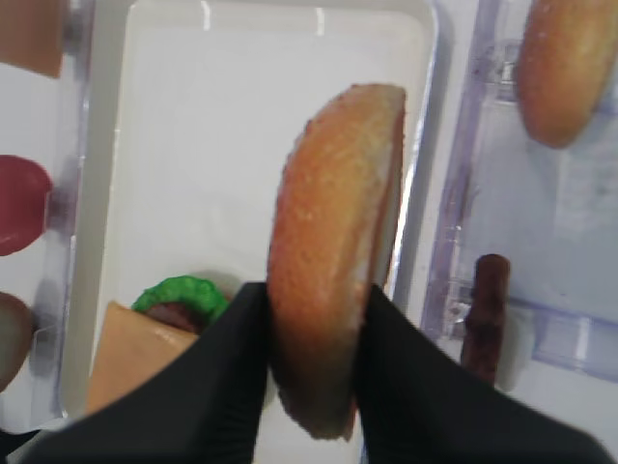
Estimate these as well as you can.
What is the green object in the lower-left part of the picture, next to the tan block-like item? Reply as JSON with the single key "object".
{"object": "curly green leaf, like lettuce"}
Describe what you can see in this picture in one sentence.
Dark gripper fingers hold a curved orange-brown item that looks like a sausage or bread roll above a pale tray, with a frilly green leaf, a tan block-like item and other food-like objects around it.
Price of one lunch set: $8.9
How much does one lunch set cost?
$8.9
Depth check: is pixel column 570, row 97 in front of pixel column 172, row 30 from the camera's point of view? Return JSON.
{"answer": true}
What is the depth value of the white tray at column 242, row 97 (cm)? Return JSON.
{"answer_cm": 34.4}
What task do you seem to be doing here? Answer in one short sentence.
I seem to be picking up or placing a food-like item at a tray.
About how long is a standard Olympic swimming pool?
50 metres
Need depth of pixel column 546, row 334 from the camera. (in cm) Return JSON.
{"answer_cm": 28.4}
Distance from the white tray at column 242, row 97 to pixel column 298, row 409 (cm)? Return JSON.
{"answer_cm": 27.6}
